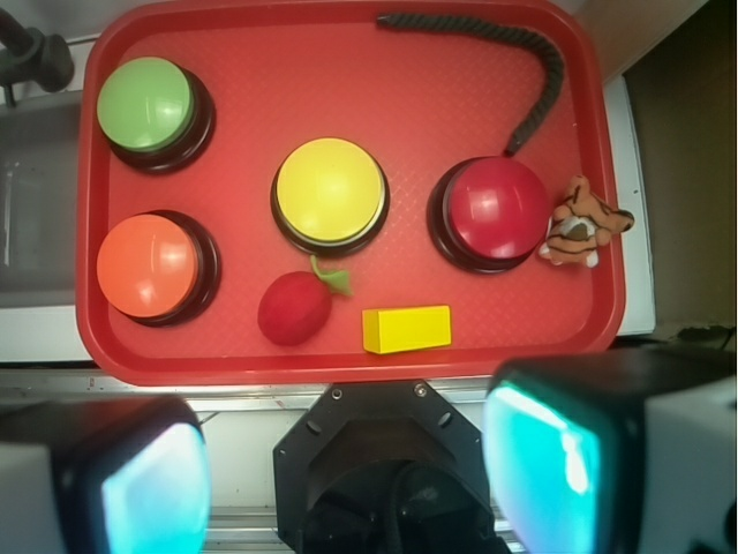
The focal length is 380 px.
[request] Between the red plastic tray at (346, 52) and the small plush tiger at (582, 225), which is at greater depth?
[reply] the red plastic tray
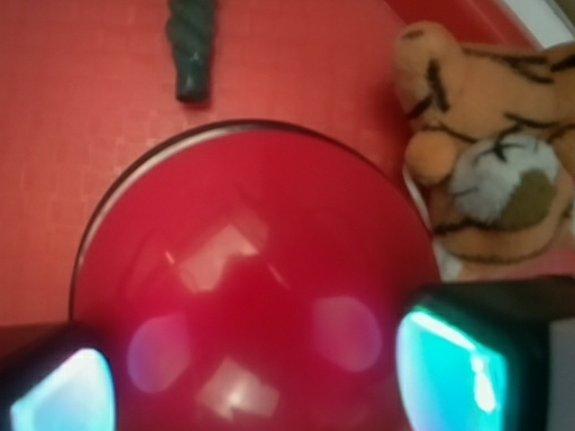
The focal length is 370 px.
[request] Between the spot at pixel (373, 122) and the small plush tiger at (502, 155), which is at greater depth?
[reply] the spot at pixel (373, 122)
